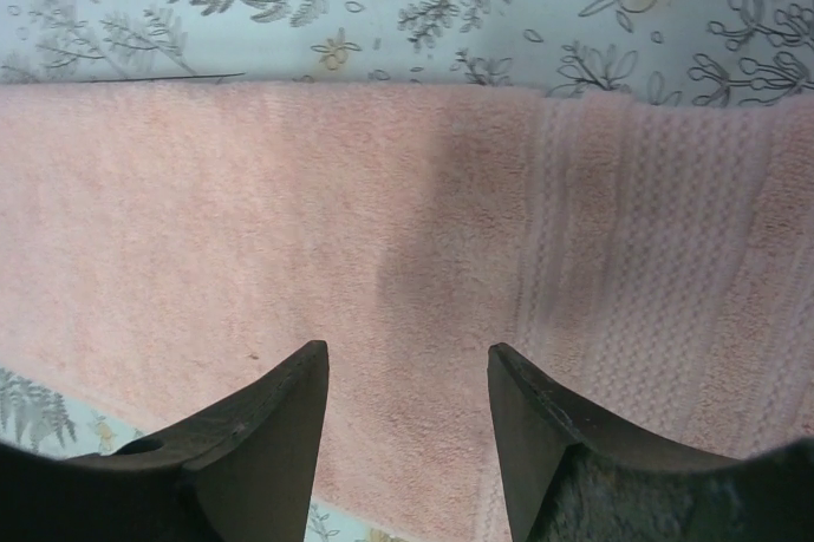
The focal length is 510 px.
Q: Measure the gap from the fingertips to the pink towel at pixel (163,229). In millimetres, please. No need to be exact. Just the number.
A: 149
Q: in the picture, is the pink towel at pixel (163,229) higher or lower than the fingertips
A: higher
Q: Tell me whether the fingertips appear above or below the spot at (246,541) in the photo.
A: above
